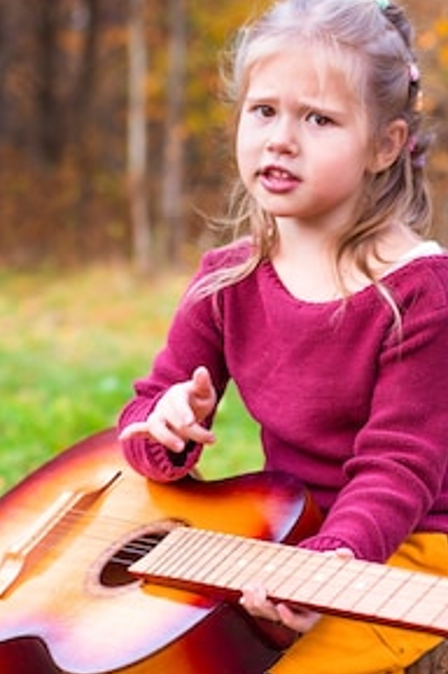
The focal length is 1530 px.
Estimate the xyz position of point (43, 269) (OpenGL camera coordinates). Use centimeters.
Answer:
(-176, 65, -1513)

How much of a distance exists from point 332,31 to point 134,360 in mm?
6503

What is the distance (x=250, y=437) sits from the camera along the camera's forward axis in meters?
6.98

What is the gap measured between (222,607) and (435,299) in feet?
2.12

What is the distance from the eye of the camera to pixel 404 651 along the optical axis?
246 cm

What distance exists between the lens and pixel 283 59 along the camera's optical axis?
8.51 feet

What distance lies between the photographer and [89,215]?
17182 millimetres

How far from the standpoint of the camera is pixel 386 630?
2.44 meters

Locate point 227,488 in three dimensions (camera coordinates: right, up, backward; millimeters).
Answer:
(6, -264, -2650)

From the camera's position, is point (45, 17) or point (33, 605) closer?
point (33, 605)

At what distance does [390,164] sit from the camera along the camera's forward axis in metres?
2.71

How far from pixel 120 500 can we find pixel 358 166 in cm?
73

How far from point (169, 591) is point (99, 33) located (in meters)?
18.3

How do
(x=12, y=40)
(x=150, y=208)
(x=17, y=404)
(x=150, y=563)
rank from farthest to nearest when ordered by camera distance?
1. (x=12, y=40)
2. (x=150, y=208)
3. (x=17, y=404)
4. (x=150, y=563)

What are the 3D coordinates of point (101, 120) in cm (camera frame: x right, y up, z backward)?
(-168, 298, -2155)

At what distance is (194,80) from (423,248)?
16.9 meters

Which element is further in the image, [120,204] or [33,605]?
[120,204]

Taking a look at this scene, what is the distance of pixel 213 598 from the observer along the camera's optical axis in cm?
227

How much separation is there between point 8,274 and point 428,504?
12927 mm

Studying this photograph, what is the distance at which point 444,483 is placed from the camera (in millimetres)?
2596

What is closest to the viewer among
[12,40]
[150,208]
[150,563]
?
[150,563]

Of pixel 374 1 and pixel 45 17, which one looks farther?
pixel 45 17

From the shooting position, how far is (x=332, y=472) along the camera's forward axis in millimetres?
2617
